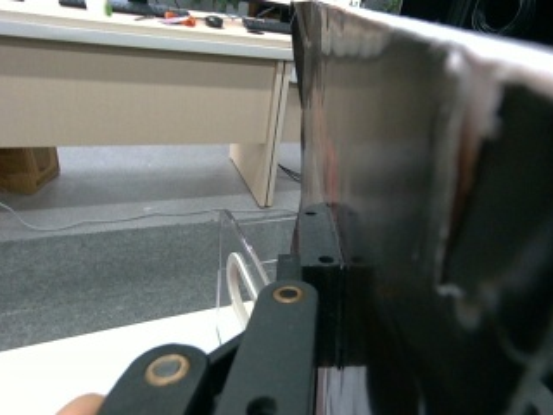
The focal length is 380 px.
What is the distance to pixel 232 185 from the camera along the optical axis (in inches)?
77.37

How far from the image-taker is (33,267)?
1317mm

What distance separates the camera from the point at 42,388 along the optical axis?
0.963ft

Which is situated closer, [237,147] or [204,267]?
[204,267]

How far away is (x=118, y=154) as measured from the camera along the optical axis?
208.4 centimetres

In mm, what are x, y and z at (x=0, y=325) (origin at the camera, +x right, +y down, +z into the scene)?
(-770, 333, 1111)

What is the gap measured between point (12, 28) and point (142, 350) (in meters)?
1.18

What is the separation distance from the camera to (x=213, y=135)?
152.8 cm

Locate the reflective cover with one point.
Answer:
(374,173)

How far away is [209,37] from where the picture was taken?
130.2 cm

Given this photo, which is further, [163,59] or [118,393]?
[163,59]

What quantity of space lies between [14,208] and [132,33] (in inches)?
34.77

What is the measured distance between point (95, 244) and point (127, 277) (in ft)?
0.74

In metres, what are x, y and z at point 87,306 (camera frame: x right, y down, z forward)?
(-0.583, 0.308, 1.206)

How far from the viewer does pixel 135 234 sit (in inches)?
60.40

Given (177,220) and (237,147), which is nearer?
(177,220)

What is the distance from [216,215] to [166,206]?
0.745 ft

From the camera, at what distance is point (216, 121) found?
58.97 inches
